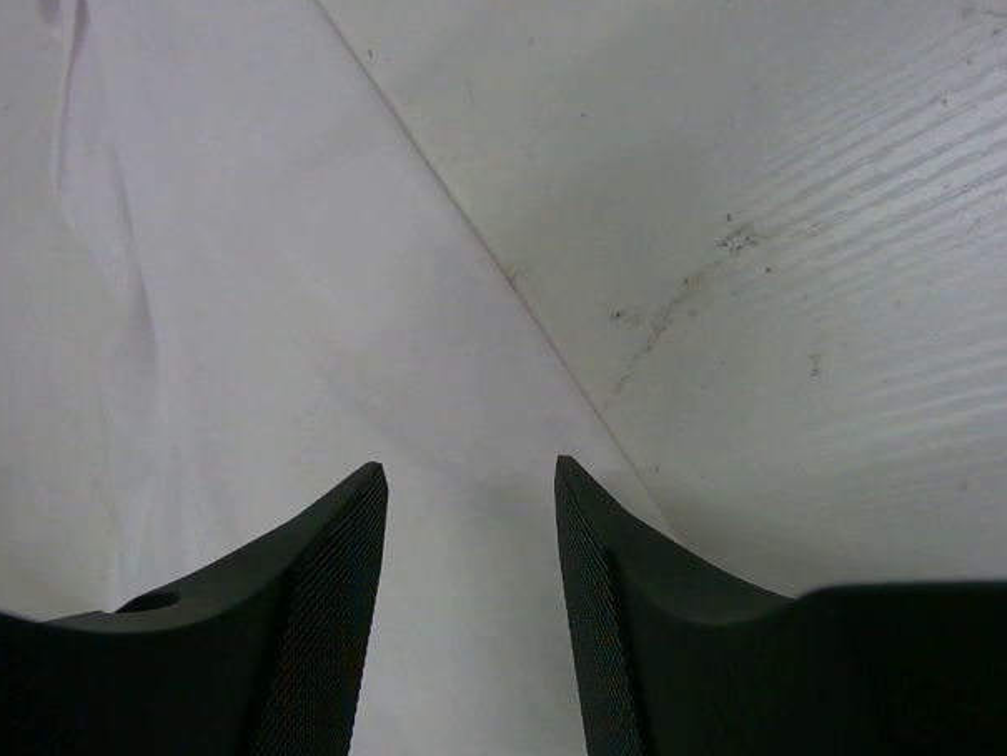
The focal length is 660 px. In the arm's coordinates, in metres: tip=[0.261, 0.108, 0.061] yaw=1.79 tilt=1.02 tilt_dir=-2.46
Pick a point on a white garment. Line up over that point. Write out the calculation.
White garment: at (323, 323)
Where the gripper would land: (567, 455)
Gap right in the image ≈ -0.097 m
Gap up in the image ≈ 0.043 m
Image right, in the arm's axes = (cos(yaw), sin(yaw)) = (cos(1.79), sin(1.79)) = (-0.217, 0.976)
Image up, in the arm's axes = (-sin(yaw), cos(yaw)) = (-0.976, -0.217)
Move = gap right × image right + gap up × image up = -0.097 × (-0.217, 0.976) + 0.043 × (-0.976, -0.217) = (-0.021, -0.104) m
Goal = tip + move = (0.261, 0.108) + (-0.021, -0.104) = (0.240, 0.004) m
Length of the move = √((-0.021)² + (-0.104)²) = 0.106 m
Already lined up (within 0.02 m)? 0.106 ≥ 0.02, so no
